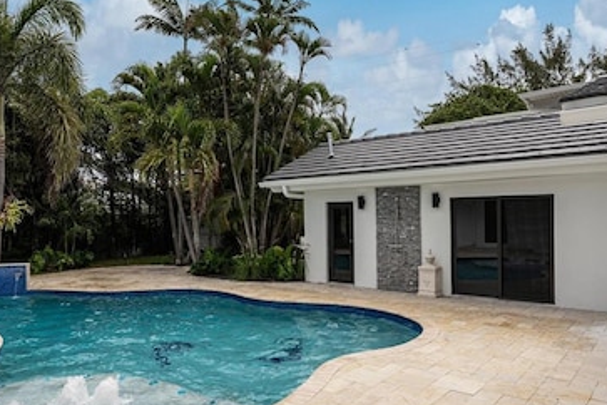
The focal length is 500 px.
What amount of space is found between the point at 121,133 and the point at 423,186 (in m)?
9.43

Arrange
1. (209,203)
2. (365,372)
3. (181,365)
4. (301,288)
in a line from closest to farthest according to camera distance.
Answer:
(365,372) → (181,365) → (301,288) → (209,203)

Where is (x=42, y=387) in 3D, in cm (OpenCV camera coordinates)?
(-346, 244, 622)

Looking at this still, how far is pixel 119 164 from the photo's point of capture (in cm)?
2017

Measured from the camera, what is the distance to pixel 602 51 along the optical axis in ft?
103

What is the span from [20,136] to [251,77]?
883 cm

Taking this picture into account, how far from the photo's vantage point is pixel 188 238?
16.8m

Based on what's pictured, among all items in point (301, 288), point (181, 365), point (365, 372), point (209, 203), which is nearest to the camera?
point (365, 372)

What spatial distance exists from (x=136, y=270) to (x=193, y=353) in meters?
9.85

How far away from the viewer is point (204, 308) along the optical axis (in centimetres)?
1149

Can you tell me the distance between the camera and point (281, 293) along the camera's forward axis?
476 inches

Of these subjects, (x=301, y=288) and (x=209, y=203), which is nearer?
(x=301, y=288)

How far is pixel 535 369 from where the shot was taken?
6.38 metres

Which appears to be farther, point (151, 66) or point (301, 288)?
point (151, 66)

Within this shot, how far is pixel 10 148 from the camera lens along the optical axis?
1684 cm

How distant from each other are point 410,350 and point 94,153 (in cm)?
1635

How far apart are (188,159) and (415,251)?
6.46 m

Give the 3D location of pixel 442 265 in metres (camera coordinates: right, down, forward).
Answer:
(3.07, 1.43, 11.82)

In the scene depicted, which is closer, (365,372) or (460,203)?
(365,372)

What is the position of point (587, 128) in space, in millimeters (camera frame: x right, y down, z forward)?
(5495, -1445, 10693)

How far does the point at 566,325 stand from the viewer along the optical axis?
8.72 metres

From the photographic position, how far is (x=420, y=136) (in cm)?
1391

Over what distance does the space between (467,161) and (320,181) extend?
369 cm
